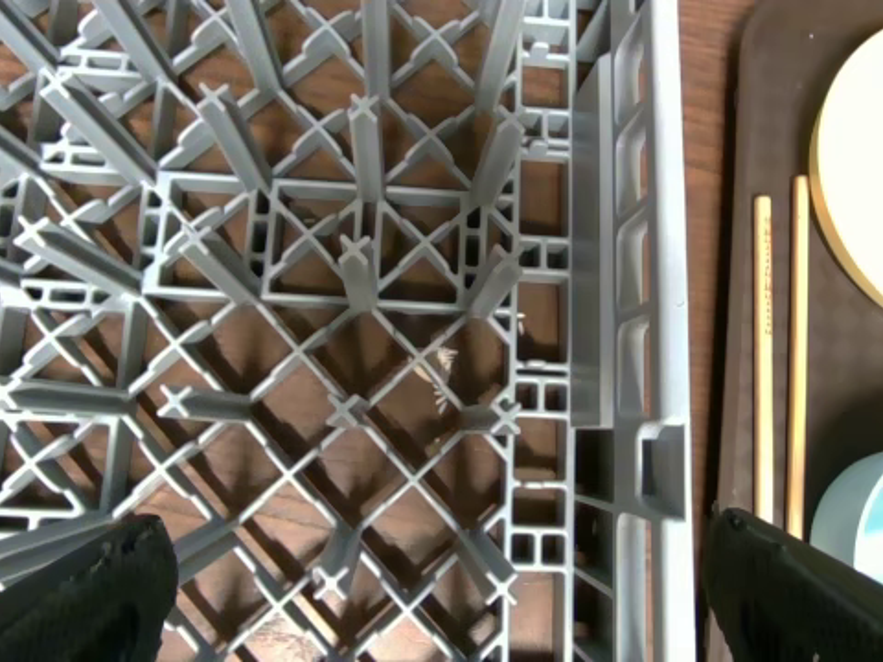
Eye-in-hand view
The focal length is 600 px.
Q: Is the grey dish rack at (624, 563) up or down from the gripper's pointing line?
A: down
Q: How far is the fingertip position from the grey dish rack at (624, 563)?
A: 5.9 in
